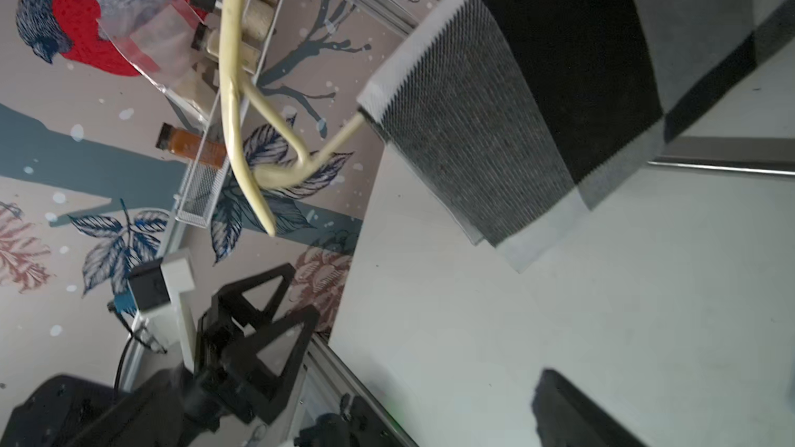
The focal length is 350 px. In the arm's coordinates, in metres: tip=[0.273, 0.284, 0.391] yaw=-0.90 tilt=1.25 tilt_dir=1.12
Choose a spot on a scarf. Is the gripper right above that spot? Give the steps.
Scarf: at (531, 82)
Where the gripper would land: (723, 416)
Offset right in the image: about 0.030 m (measured parallel to the ground, though from here the point appears left of the landing spot)
Offset up in the image: about 0.156 m
Image right, in the arm's axes = (cos(yaw), sin(yaw)) = (cos(-0.90), sin(-0.90)) = (0.622, -0.783)
Image up, in the arm's axes = (-sin(yaw), cos(yaw)) = (0.783, 0.622)
Move = offset right * image right + offset up * image up = 0.030 * (0.622, -0.783) + 0.156 * (0.783, 0.622) = (0.141, 0.074) m
New position = tip + move = (0.273, 0.284) + (0.141, 0.074) = (0.414, 0.358) m
Length of the move = sqrt(0.141^2 + 0.074^2) = 0.159 m
Lined up (within 0.02 m)? 0.159 >= 0.02, so no
